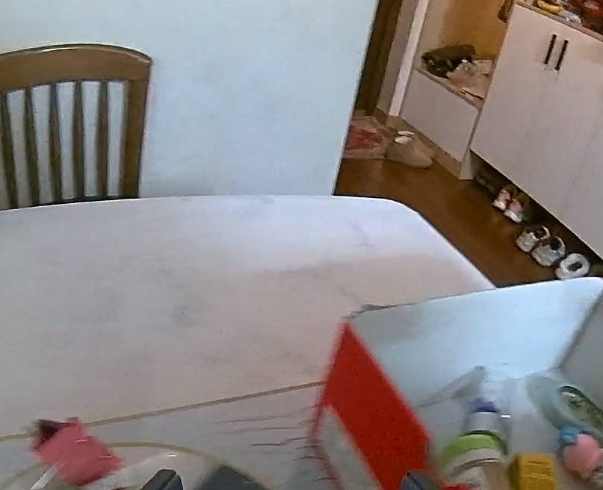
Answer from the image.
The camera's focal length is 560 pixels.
Q: I need to know which of pixel (x=571, y=60) and pixel (x=388, y=183) is farther from the camera. Use a full sentence.
A: Ranking pixel (x=571, y=60) and pixel (x=388, y=183) by depth, the farther comes out as pixel (x=388, y=183).
Q: I want to know how far pixel (x=455, y=234) is from the camera. Use a full sentence.
A: Seen from the camera, pixel (x=455, y=234) lies at a depth of 2.33 meters.
Q: Give me the range from the camera to pixel (x=574, y=216). Tell me briefly.
A: The range from the camera to pixel (x=574, y=216) is 2.15 meters.
Q: Tell me the distance from the viewpoint to pixel (x=539, y=232). Tell me briefly.
A: The depth at pixel (x=539, y=232) is 2.30 meters.
Q: is the camera less than 2.9 meters away from pixel (x=527, y=67)
(Y/N)
A: Y.
Q: Pixel (x=514, y=243) is how far from the camera? Tell me briefly.
A: The image puts pixel (x=514, y=243) at a depth of 2.38 meters.
Q: dist pixel (x=388, y=183) to pixel (x=539, y=232)? Use a full sentence.
A: Taking depth into account, pixel (x=388, y=183) and pixel (x=539, y=232) are 0.74 meters apart.
